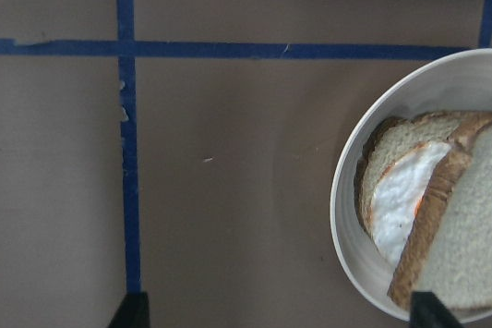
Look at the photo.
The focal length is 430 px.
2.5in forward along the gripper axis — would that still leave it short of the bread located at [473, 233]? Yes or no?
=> yes
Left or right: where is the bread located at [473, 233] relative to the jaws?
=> right
